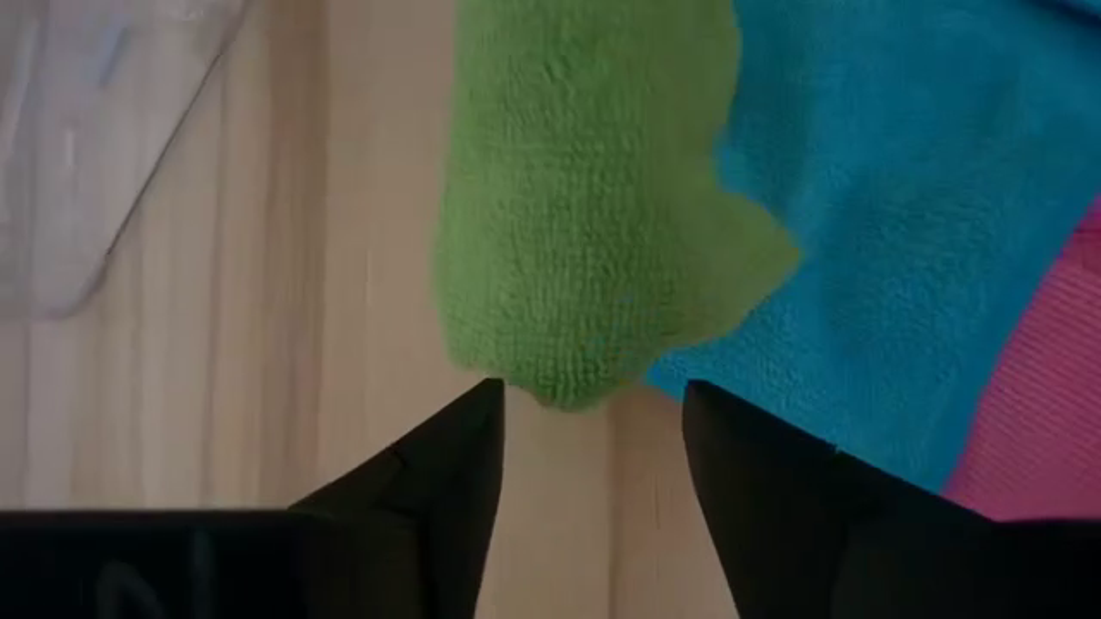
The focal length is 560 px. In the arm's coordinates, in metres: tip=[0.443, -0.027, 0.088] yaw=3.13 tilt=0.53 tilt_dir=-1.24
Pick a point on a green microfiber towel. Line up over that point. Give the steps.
Green microfiber towel: pixel (609, 263)
Spot straight below the gripper: (606, 411)
Gap right in the image ≈ 0.003 m
Gap up in the image ≈ 0.025 m
Image right, in the arm's axes = (cos(yaw), sin(yaw)) = (cos(3.13), sin(3.13)) = (-1.000, 0.012)
Image up, in the arm's axes = (-sin(yaw), cos(yaw)) = (-0.012, -1.000)
Move = gap right * image right + gap up * image up = 0.003 * (-1.000, 0.012) + 0.025 * (-0.012, -1.000) = (-0.003, -0.025) m
New position = tip + move = (0.443, -0.027) + (-0.003, -0.025) = (0.440, -0.052) m
Length of the move = sqrt((-0.003)^2 + (-0.025)^2) = 0.025 m
Lined up to begin with (within 0.02 m)? 0.025 >= 0.02, so no
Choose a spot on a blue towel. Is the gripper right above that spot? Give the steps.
Blue towel: pixel (912, 145)
Spot straight below the gripper: (606, 411)
Gap right in the image ≈ 0.084 m
Gap up in the image ≈ 0.074 m
Image right, in the arm's axes = (cos(yaw), sin(yaw)) = (cos(3.13), sin(3.13)) = (-1.000, 0.012)
Image up, in the arm's axes = (-sin(yaw), cos(yaw)) = (-0.012, -1.000)
Move = gap right * image right + gap up * image up = 0.084 * (-1.000, 0.012) + 0.074 * (-0.012, -1.000) = (-0.085, -0.073) m
New position = tip + move = (0.443, -0.027) + (-0.085, -0.073) = (0.358, -0.100) m
Length of the move = sqrt((-0.085)^2 + (-0.073)^2) = 0.112 m
Lined up (within 0.02 m)? 0.112 >= 0.02, so no
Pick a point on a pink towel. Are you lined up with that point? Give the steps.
Pink towel: pixel (1026, 475)
Spot straight below the gripper: (606, 411)
Gap right in the image ≈ 0.095 m
Gap up in the image ≈ -0.017 m
Image right, in the arm's axes = (cos(yaw), sin(yaw)) = (cos(3.13), sin(3.13)) = (-1.000, 0.012)
Image up, in the arm's axes = (-sin(yaw), cos(yaw)) = (-0.012, -1.000)
Move = gap right * image right + gap up * image up = 0.095 * (-1.000, 0.012) + (-0.017) * (-0.012, -1.000) = (-0.095, 0.018) m
New position = tip + move = (0.443, -0.027) + (-0.095, 0.018) = (0.348, -0.009) m
Length of the move = sqrt((-0.095)^2 + 0.018^2) = 0.097 m
Lined up (within 0.02 m)? 0.097 >= 0.02, so no
